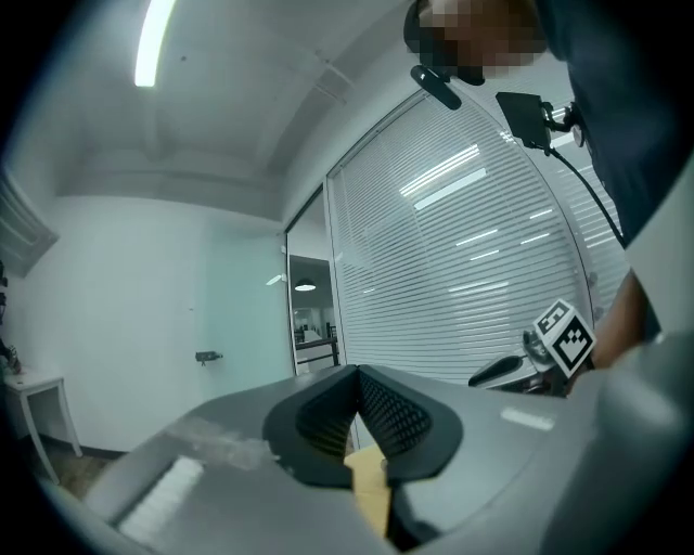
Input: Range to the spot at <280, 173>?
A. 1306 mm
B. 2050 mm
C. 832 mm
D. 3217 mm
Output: B
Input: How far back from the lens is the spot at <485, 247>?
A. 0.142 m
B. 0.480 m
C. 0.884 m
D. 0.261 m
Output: B
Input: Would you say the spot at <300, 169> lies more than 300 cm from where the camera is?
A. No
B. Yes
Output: A
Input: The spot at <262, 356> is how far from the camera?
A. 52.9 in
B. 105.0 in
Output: A
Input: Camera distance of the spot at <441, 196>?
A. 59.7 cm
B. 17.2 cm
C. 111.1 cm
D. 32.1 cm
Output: A
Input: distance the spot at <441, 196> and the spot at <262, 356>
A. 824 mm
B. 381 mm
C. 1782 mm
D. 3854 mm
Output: C
